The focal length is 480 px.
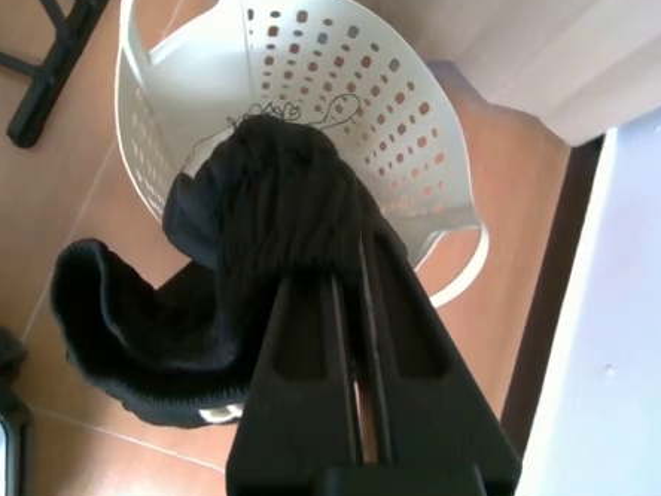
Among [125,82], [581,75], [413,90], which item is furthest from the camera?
[581,75]

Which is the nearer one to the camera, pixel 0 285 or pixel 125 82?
pixel 125 82

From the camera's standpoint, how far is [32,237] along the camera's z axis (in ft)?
2.450

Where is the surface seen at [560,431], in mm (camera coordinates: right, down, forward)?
(353, 282, 755)

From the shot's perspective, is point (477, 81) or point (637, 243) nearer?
point (637, 243)

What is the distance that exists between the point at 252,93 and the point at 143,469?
0.615 meters

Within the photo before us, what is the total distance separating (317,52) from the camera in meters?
0.681

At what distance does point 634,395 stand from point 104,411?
0.763m

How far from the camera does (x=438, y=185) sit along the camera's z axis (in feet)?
2.102

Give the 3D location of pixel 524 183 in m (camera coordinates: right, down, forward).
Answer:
(0.377, -0.125, 0.957)

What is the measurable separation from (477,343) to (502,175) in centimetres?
32.7

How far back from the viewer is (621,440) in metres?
0.649

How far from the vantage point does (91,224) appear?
77.1 centimetres

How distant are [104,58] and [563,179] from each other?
2.922 ft

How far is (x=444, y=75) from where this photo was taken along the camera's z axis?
37.82 inches

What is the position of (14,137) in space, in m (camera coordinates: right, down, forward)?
(-0.513, -0.179, 0.752)

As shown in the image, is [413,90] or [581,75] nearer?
[413,90]

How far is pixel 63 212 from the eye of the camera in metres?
0.763

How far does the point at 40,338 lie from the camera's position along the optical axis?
72.5cm

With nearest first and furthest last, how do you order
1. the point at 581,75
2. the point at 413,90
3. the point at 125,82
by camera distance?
1. the point at 125,82
2. the point at 413,90
3. the point at 581,75

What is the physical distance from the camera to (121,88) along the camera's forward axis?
48.5 cm

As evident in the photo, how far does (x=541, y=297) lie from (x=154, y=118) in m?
0.730

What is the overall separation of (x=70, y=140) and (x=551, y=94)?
848mm
